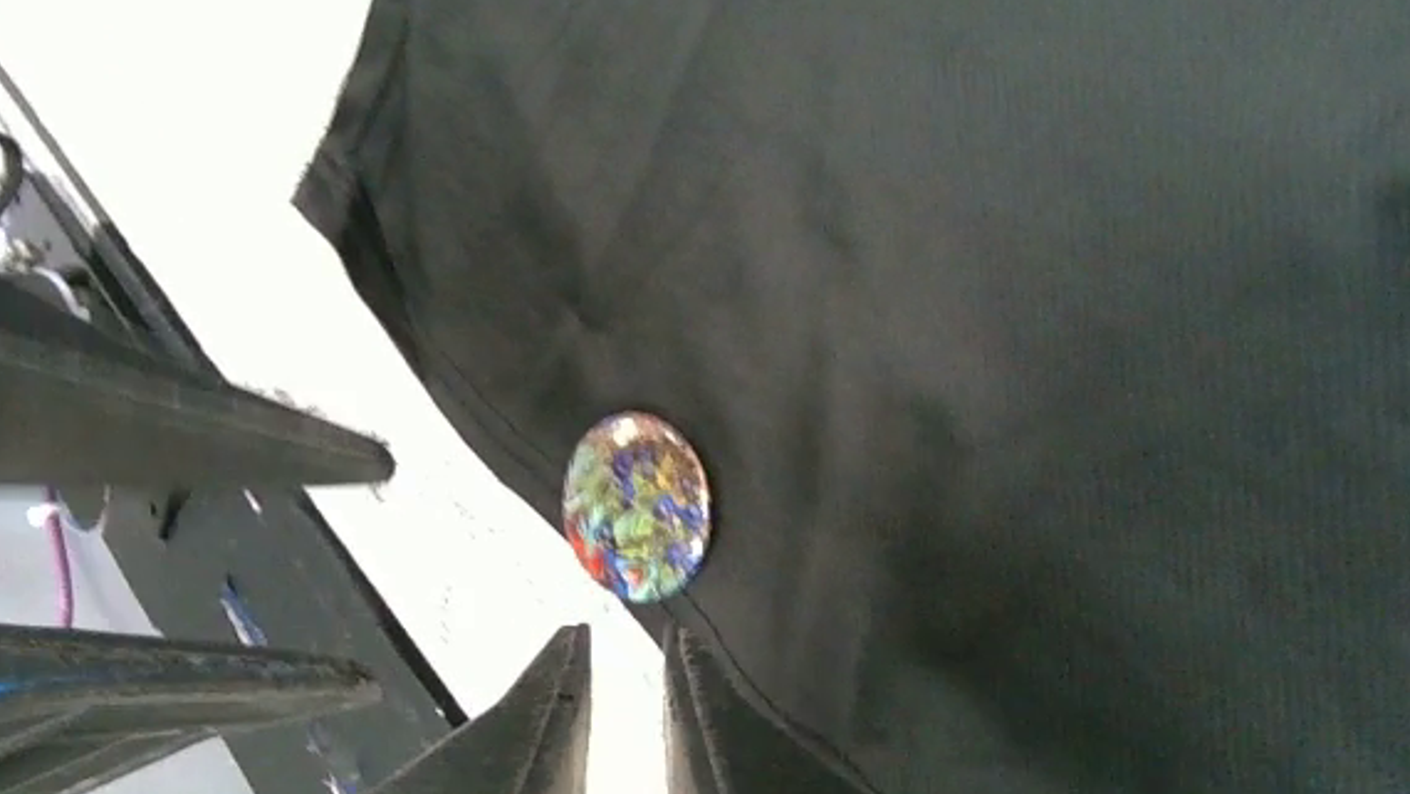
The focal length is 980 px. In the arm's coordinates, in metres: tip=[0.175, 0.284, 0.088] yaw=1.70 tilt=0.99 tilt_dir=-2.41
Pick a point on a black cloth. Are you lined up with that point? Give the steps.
Black cloth: at (998, 231)
Where the gripper would land if lowered vertically: (844, 587)
Error right in the image ~ 0.030 m
Error up in the image ~ 0.068 m
Image right, in the arm's axes = (cos(yaw), sin(yaw)) = (cos(1.70), sin(1.70)) = (-0.129, 0.992)
Image up, in the arm's axes = (-sin(yaw), cos(yaw)) = (-0.992, -0.129)
Move = error right * image right + error up * image up = 0.030 * (-0.129, 0.992) + 0.068 * (-0.992, -0.129) = (-0.071, 0.021) m
New position = tip + move = (0.175, 0.284) + (-0.071, 0.021) = (0.104, 0.305) m
Length of the move = sqrt((-0.071)**2 + 0.021**2) = 0.074 m
Lined up (within 0.02 m)? 0.074 >= 0.02, so no
